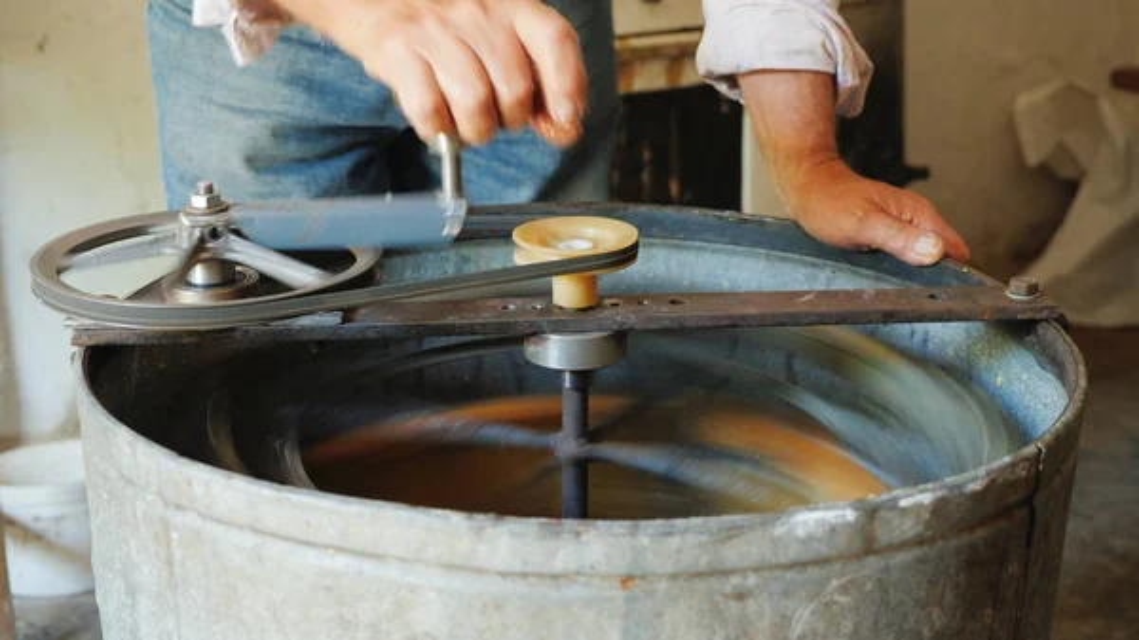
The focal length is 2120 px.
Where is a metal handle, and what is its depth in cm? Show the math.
Location: (365, 215)
Edges: (242, 232), (464, 200)
Size in pixels = sqrt((464 - 242)**2 + (232 - 200)**2) = 224 px
Actual size ~ 12.4 cm
Distance from the camera = focal length * actual size / size in pixels = 2120 * 12.4 / 224 = 117.4 cm
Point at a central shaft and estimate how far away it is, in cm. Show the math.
Location: (574, 445)
Edges: (574, 371), (574, 517)
Size in pixels = 517 - 371 = 146 px
Actual size ~ 8.5 cm
Distance from the camera = focal length * actual size / size in pixels = 2120 * 8.5 / 146 = 123.4 cm
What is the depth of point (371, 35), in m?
1.12
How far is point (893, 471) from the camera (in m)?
1.27
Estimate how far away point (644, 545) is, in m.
0.94
